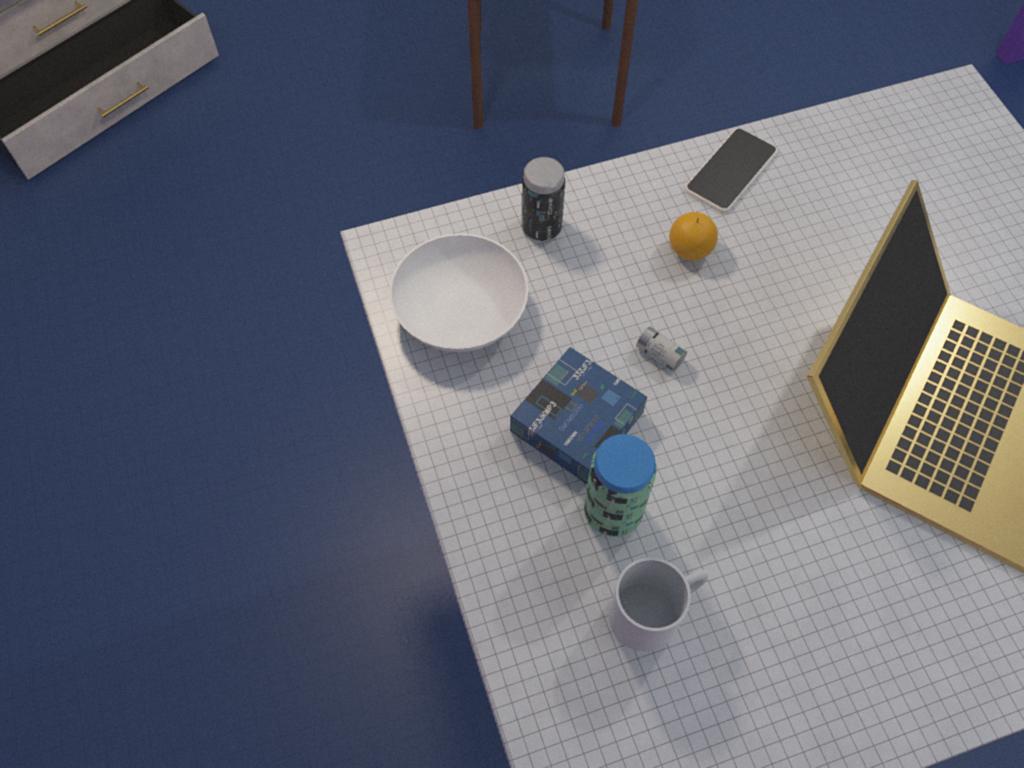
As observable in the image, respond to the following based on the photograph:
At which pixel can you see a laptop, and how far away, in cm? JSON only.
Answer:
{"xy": [928, 393], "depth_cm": 128.0}

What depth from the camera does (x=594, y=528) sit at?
119.3cm

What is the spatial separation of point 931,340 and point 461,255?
654 mm

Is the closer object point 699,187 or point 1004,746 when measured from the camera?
point 699,187

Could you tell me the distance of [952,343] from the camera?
1.32 meters

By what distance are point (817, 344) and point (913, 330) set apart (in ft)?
0.40

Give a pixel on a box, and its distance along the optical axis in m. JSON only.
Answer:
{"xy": [576, 412], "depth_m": 1.228}

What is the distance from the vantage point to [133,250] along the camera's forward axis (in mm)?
2476

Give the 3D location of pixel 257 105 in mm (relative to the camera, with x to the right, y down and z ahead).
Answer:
(-710, -777, 2716)

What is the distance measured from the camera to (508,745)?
3.544 feet

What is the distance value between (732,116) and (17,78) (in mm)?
1943

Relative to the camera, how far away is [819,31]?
285.8 centimetres

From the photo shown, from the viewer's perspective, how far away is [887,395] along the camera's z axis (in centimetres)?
124.2

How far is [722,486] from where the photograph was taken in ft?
4.03

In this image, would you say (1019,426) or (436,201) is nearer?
(1019,426)

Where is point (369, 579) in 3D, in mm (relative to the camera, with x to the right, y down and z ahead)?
(-302, 414, 2062)

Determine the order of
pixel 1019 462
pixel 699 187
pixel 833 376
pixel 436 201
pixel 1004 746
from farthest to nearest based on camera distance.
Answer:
pixel 436 201 → pixel 1004 746 → pixel 699 187 → pixel 1019 462 → pixel 833 376

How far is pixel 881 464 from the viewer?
4.038 feet

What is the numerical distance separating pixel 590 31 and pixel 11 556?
6.778 feet
